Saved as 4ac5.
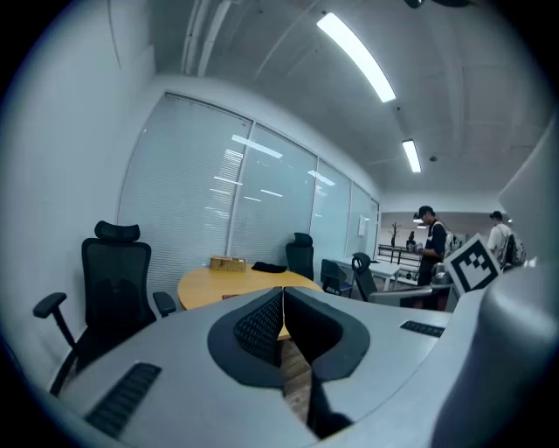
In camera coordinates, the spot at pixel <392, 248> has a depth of 10 feet.
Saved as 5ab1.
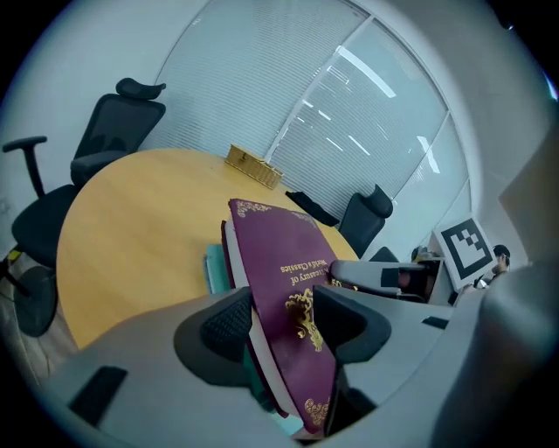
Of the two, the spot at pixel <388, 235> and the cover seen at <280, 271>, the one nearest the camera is the cover seen at <280, 271>.
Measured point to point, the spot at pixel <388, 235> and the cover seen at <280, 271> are 5 feet apart.
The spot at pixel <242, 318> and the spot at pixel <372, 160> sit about 4 feet from each other.
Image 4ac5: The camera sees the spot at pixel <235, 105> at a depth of 4 feet.
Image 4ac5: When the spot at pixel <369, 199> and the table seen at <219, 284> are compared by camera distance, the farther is the spot at pixel <369, 199>.
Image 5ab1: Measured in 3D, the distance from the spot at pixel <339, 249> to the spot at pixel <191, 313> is 2 feet.
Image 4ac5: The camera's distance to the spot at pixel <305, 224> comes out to 6 feet.
